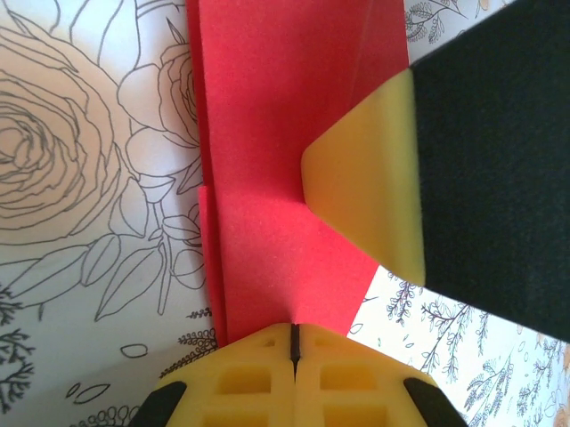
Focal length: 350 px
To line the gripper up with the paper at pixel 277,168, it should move 5 millimeters to the left and 42 millimeters up.
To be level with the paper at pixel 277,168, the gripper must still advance 19 millimeters.
